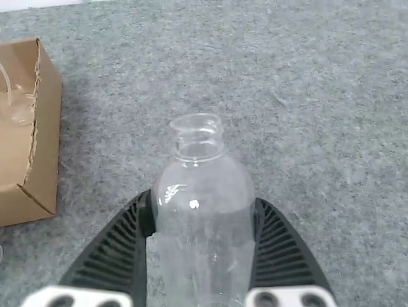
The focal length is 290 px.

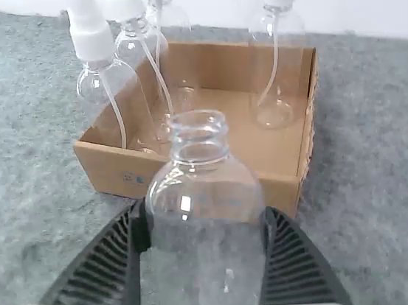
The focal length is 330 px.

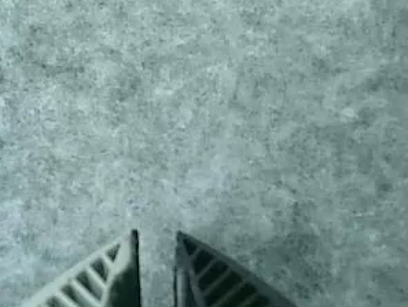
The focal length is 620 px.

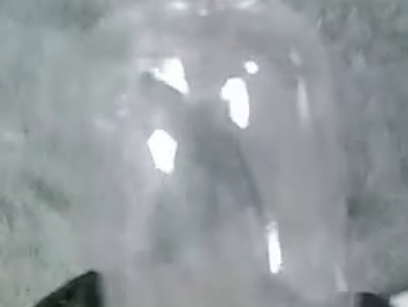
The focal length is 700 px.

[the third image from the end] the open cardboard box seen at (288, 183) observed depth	8in
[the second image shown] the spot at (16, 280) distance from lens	9in
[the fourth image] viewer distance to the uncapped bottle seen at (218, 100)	5in
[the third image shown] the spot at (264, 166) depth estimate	6in
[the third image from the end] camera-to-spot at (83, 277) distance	3in
